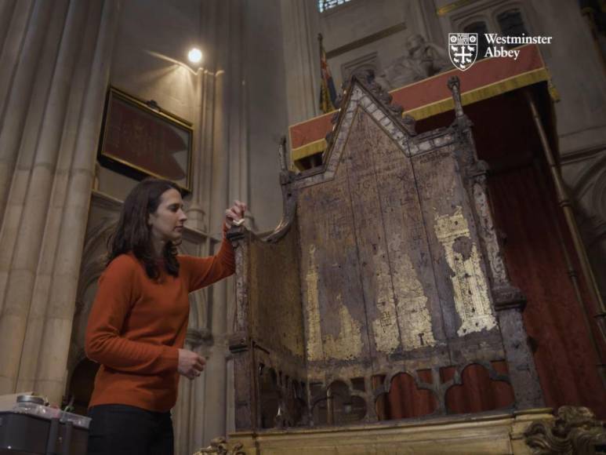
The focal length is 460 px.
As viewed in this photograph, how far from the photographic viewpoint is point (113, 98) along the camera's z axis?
6.46 m

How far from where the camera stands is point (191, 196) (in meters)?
7.08

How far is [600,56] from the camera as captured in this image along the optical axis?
19.7ft

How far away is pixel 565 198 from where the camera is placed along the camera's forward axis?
3447 millimetres

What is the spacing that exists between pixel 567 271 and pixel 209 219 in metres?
4.85

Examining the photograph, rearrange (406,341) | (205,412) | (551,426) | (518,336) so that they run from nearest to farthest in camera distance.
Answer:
(551,426) → (518,336) → (406,341) → (205,412)

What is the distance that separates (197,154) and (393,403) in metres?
5.04

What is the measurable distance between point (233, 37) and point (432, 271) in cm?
766

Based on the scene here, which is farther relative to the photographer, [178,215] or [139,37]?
[139,37]

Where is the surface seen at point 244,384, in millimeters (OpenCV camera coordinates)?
(-252, 675, 1991)

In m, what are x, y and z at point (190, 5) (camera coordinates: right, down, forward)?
(-2.10, -4.14, 8.67)

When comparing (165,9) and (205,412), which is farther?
(165,9)

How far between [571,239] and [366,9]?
593 centimetres

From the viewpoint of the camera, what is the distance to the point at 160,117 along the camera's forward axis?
277 inches

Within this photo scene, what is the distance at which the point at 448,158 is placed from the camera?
2.63m

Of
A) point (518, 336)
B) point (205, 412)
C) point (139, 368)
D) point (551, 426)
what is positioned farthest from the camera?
point (205, 412)

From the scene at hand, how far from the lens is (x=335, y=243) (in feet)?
9.04

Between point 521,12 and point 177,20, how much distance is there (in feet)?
18.8

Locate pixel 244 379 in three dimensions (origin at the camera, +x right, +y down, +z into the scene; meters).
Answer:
(-0.25, 0.65, 1.99)

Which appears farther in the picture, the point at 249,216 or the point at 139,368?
the point at 249,216

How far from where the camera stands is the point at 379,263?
2.60 meters

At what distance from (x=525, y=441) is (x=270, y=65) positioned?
8536mm

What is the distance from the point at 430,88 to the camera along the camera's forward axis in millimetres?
4016
